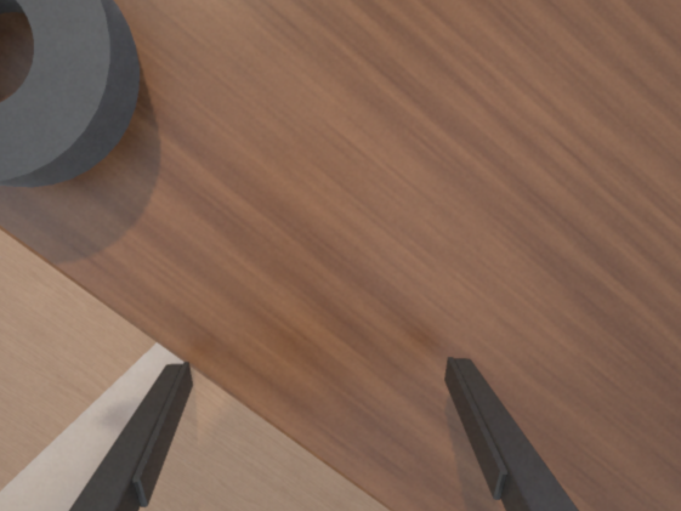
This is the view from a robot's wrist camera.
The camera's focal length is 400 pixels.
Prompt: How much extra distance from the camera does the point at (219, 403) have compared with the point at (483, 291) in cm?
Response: That's about 69.4 cm.

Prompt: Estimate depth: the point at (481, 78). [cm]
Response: I'd say 12.5 cm.

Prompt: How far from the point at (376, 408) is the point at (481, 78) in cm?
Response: I'd say 11.1 cm.

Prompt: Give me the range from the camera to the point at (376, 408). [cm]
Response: Estimated at 13.4 cm.

